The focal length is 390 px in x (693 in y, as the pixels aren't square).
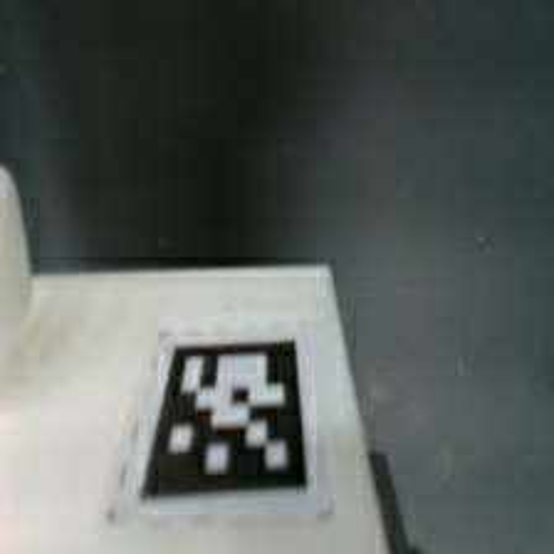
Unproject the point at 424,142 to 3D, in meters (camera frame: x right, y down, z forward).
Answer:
(0.042, -0.022, 0.115)

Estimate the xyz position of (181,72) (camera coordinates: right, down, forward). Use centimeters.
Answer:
(-2.8, -3.2, 11.2)

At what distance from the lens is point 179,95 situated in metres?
0.113

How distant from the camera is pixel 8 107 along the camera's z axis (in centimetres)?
11.5

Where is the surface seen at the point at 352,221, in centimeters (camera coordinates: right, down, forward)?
(2.2, -0.9, 12.2)

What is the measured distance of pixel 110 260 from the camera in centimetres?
12.8

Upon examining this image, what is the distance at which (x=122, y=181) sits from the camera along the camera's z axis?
12.0 centimetres

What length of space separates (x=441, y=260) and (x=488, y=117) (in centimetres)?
2.7

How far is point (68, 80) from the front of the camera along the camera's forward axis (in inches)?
4.45

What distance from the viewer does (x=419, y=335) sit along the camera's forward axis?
132 mm

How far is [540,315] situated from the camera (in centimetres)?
12.9

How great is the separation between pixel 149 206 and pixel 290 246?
45mm

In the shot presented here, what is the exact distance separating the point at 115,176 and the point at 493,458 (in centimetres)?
14.3

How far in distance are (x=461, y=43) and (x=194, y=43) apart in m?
0.074

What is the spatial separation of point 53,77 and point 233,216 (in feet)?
0.184

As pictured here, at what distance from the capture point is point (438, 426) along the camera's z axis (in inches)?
5.58

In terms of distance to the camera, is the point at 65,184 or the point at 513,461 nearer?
the point at 65,184

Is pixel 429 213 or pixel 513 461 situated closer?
pixel 429 213

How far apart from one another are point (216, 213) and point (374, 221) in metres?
0.050

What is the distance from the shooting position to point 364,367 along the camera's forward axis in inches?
5.36
